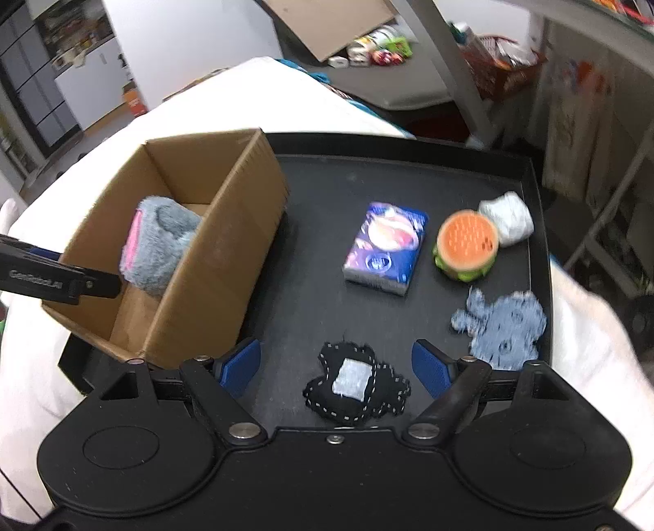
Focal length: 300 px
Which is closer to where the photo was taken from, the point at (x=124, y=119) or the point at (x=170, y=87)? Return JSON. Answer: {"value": "point at (x=170, y=87)"}
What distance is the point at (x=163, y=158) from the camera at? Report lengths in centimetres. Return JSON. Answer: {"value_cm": 27.2}
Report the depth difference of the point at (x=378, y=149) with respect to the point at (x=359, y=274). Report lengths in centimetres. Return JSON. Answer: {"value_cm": 7.8}
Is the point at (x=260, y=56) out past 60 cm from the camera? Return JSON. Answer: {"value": true}
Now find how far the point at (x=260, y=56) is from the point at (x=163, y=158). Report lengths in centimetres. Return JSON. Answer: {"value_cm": 152.1}
